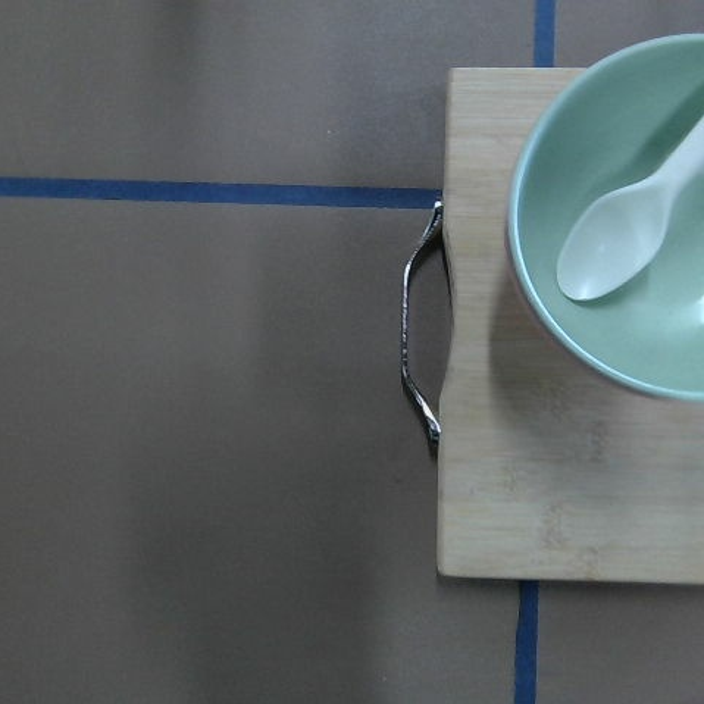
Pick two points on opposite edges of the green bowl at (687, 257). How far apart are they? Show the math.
Actual size ≈ 13.3 cm
Edges: (687, 36), (687, 399)
Apparent size = 399 − 36 = 363 px
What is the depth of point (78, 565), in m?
0.33
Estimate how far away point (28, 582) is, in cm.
32.5
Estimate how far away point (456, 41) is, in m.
0.34
